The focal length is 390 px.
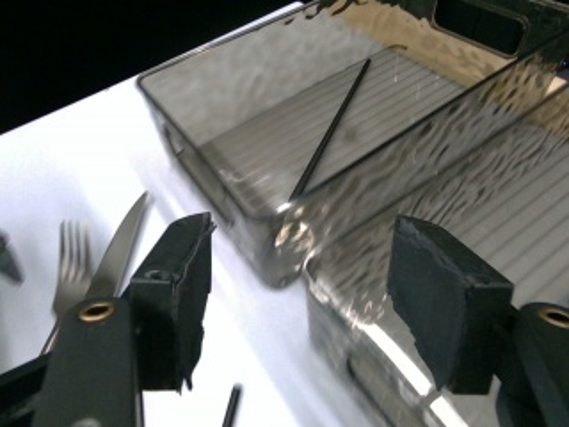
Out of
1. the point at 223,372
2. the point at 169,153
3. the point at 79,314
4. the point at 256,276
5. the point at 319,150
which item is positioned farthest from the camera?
the point at 319,150

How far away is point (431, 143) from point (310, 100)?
145mm

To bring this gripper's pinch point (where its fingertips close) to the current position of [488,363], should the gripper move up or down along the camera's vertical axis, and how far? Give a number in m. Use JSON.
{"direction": "down", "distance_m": 0.022}

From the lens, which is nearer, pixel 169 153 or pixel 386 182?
pixel 386 182

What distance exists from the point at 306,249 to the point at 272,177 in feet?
0.312

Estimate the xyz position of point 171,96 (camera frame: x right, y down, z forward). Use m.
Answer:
(-0.083, -0.085, 0.277)

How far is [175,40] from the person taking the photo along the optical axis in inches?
22.77

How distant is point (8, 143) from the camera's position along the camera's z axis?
0.347m

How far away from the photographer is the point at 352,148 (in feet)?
0.996

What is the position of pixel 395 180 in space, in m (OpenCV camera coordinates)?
(0.063, -0.019, 0.225)

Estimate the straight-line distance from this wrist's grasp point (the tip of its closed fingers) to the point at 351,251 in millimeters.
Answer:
65

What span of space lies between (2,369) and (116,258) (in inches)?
3.54

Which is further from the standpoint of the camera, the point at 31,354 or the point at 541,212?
the point at 541,212

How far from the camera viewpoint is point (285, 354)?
0.699ft

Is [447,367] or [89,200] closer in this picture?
[447,367]

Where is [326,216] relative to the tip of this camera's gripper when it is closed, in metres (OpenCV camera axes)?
(0.019, -0.005, 0.088)

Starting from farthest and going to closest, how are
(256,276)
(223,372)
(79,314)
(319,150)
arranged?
(319,150), (256,276), (223,372), (79,314)

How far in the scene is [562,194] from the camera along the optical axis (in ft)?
0.863

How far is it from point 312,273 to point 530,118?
0.501ft

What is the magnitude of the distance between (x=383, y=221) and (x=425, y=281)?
95mm

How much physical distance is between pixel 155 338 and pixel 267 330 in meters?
0.160

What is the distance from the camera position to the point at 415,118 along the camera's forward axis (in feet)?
1.046

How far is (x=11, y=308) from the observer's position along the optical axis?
0.799 ft

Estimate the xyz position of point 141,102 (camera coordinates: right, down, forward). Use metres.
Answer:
(-0.139, -0.108, 0.366)

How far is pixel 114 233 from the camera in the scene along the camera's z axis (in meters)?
0.267

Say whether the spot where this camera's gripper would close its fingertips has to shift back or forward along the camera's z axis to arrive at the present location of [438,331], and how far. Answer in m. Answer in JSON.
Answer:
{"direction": "back", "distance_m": 0.032}

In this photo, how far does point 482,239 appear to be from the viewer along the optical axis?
247mm
